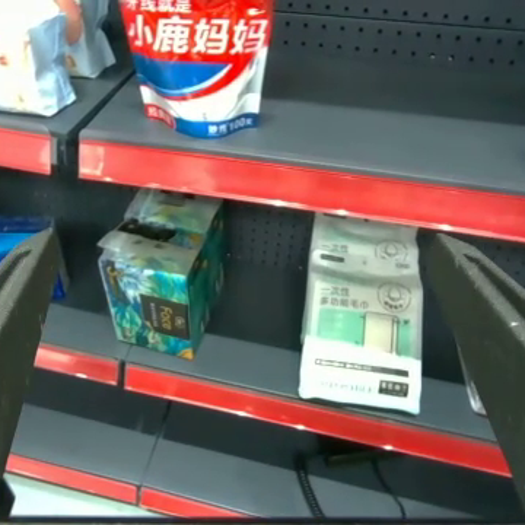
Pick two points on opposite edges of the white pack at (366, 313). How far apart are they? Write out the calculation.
Actual span ≈ 17.6 cm
Edge pixels: (305, 308), (422, 319)
Span in the image = √((422 - 305)² + (319 - 308)²) = 118 px
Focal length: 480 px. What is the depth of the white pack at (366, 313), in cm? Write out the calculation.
Distance = focal length · actual span / span in the image = 480 · 17.6 / 118 = 71.6 cm
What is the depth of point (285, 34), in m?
0.662
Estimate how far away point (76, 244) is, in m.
0.853
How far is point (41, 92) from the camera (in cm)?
49.8
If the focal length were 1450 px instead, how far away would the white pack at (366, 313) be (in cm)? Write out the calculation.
Distance = focal length · actual span / span in the image = 1450 · 17.6 / 118 = 216.3 cm
